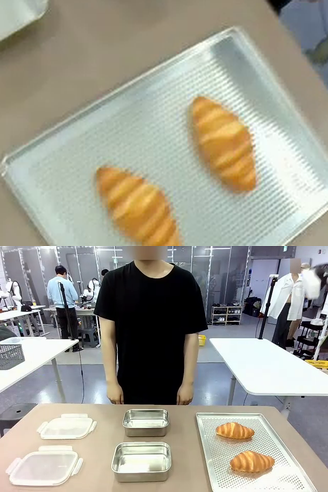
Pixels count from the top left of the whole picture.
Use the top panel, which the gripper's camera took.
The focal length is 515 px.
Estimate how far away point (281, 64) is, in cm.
76.9
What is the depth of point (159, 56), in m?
0.71
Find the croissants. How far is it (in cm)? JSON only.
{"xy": [141, 210], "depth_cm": 61.6}
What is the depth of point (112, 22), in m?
0.69
